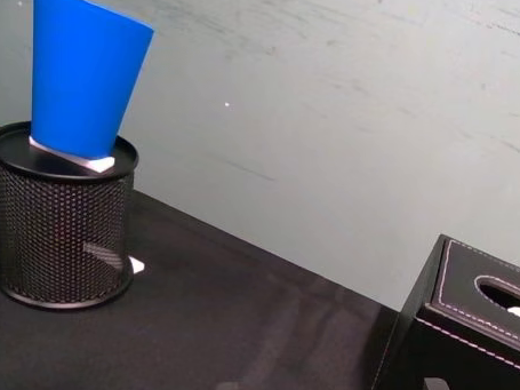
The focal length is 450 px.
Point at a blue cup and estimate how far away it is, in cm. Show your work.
Position in the image: (90, 48)
Edges: (45, 145), (95, 5)
Span in the image = √((95 − 45)² + (145 − 5)²) = 149 px
Real span ≈ 8.2 cm
Distance = focal length × real span / span in the image = 450 × 8.2 / 149 = 24.8 cm
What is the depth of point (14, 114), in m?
0.847
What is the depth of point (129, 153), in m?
0.292
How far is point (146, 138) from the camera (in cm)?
77.8
